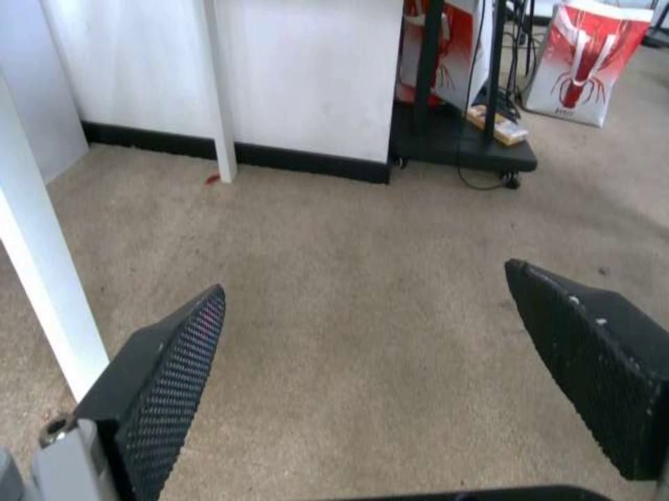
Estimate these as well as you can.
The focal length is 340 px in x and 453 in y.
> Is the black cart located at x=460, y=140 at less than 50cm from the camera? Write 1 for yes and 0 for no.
0
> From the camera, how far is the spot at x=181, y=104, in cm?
Close to 90.0cm.
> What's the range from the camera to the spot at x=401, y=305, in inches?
It's about 25.8in away.
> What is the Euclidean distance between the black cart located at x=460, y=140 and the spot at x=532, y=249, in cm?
~30.9cm
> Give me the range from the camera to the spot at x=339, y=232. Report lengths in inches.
About 30.9in from the camera.
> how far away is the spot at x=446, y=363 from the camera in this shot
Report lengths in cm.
Somewhere near 57.8cm.
